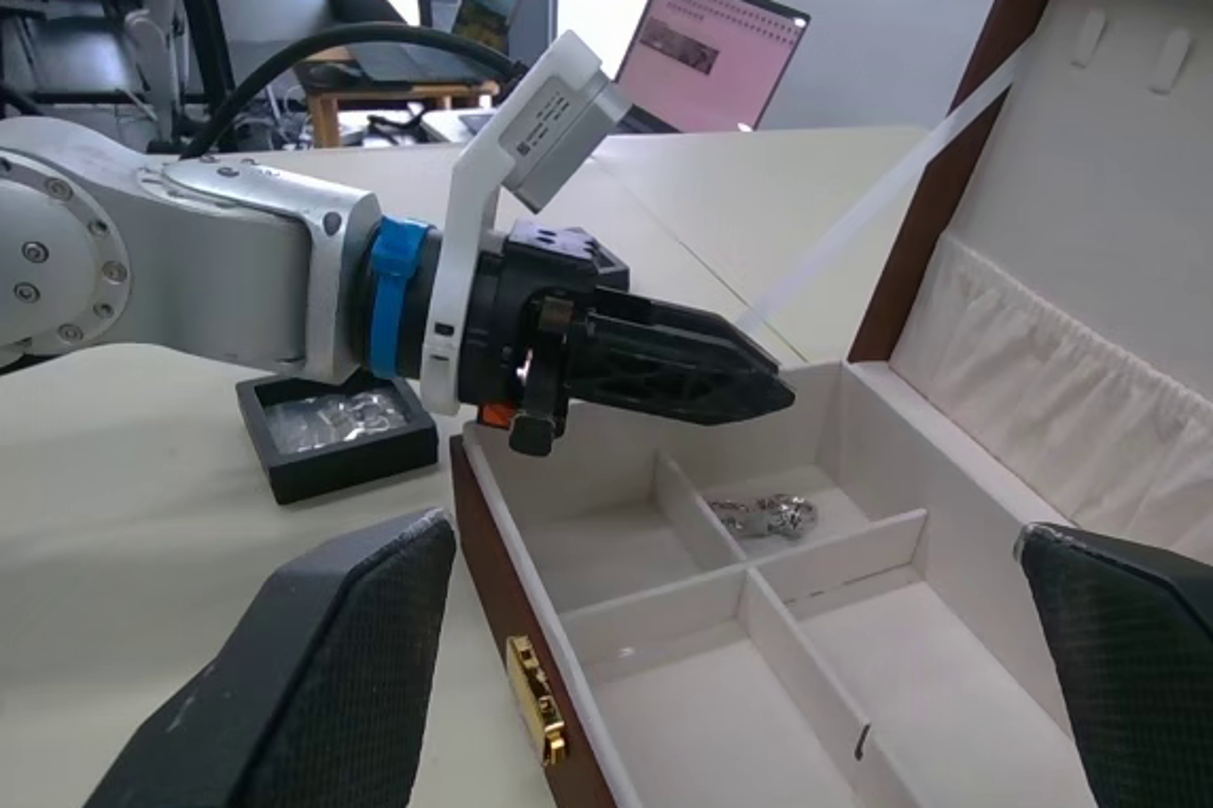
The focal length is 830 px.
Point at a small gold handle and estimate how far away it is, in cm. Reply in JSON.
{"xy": [531, 681], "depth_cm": 22.1}
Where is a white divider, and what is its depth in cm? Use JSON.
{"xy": [713, 548], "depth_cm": 31.1}
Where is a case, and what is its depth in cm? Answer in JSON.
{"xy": [809, 749], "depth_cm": 26.2}
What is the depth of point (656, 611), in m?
0.28
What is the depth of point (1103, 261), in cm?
28.0
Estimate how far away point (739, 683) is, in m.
0.28
